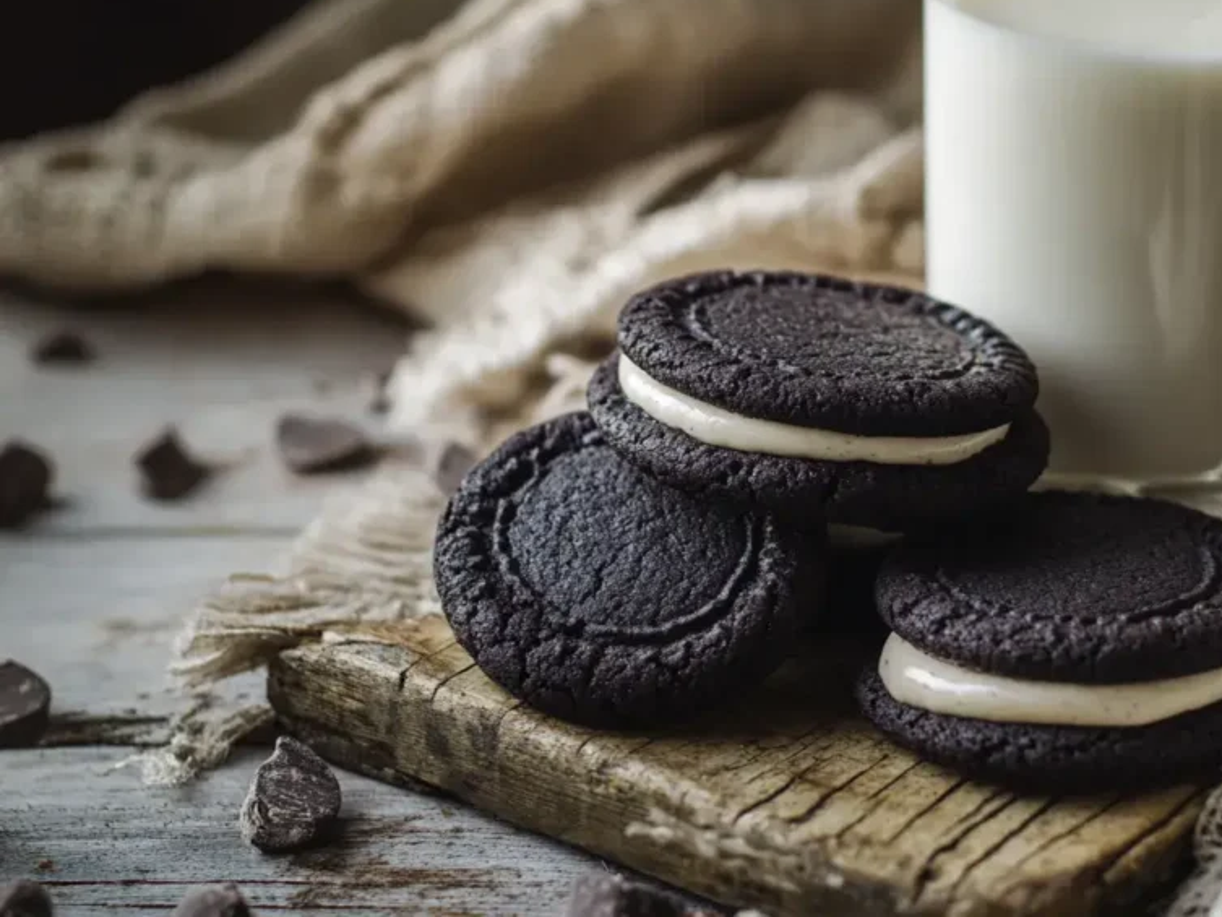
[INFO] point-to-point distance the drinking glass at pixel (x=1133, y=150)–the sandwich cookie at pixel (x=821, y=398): 80 mm.
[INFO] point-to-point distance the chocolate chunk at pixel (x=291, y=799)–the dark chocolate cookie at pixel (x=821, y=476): 92 mm.
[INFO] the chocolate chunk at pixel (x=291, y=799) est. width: 13 mm.
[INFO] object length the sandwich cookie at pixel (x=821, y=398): 69 mm.
